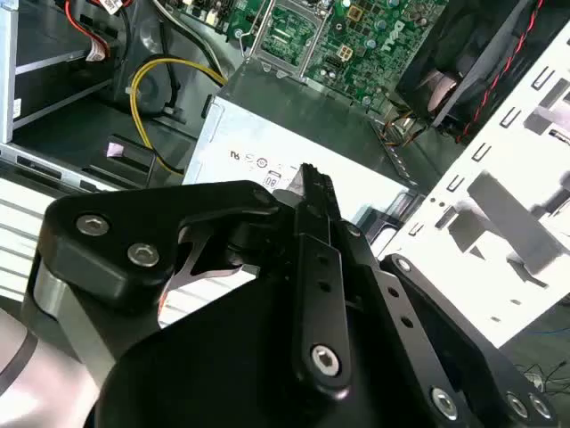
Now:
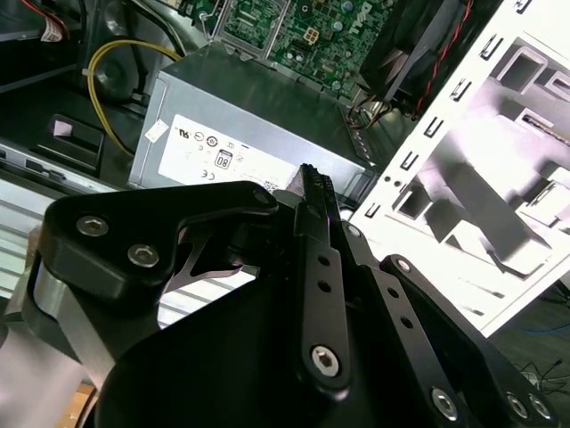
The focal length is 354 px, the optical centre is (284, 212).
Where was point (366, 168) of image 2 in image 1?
[409, 188]
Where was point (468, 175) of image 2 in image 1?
[490, 185]
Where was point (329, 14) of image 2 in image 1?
[363, 32]
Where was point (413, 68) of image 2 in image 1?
[462, 95]
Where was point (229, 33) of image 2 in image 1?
[264, 50]
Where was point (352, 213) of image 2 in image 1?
[395, 231]
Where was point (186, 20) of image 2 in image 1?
[221, 37]
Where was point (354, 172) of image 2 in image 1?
[398, 192]
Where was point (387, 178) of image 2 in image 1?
[433, 199]
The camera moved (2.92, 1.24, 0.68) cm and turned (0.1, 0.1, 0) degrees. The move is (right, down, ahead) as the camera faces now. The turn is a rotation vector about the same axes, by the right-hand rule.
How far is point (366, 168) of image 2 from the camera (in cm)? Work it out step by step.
Same point in image 1: (409, 188)
Lens distortion: small
With the camera's turn undone = (409, 188) rotated by (-0.1, -0.1, 0) degrees = (408, 189)
Parallax in x = 408 - 366 = 42 px
Pixels from centre = 408 - 284 = 124 px
Depth = (focal length × move right - pixels from centre × move ahead) / parallax = (354 × 2.92 - 124 × 0.68) / 42 = (1033.68 - 84.32) / 42 = 949.36 / 42 = 22.6 cm
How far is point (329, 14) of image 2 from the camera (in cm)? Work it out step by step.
Same point in image 1: (363, 32)
Lens distortion: small
With the camera's turn undone = (363, 32) rotated by (-0.1, -0.1, 0) degrees = (362, 33)
Parallax in x = 362 - 329 = 33 px
Pixels from centre = 362 - 284 = 78 px
Depth = (focal length × move right - pixels from centre × move ahead) / parallax = (354 × 2.92 - 78 × 0.68) / 33 = (1033.68 - 53.04) / 33 = 980.64 / 33 = 29.7 cm
